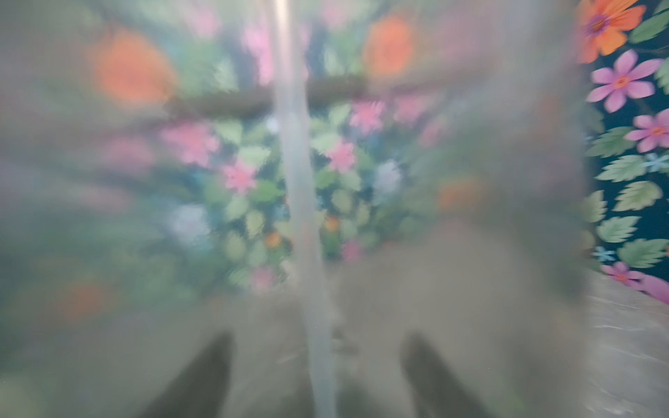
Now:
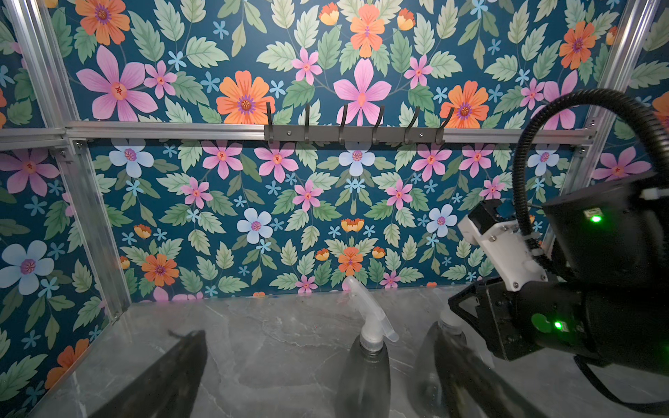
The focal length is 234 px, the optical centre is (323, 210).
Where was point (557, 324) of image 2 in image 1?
moved
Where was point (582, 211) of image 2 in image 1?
moved
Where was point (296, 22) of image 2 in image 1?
out of view
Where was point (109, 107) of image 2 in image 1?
out of view
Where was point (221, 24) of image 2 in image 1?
out of view
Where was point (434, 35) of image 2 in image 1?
out of view
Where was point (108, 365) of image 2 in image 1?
out of view
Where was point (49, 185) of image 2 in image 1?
out of view
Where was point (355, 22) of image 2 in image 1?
out of view
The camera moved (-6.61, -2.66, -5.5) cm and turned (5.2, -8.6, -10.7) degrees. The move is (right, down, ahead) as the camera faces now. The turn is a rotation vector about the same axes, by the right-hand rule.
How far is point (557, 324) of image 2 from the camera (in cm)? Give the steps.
Match in image 1: it moved, so can't triangulate
Estimated depth ≈ 18.4 cm
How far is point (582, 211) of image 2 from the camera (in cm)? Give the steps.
Match in image 1: it moved, so can't triangulate
Estimated depth ≈ 15.6 cm
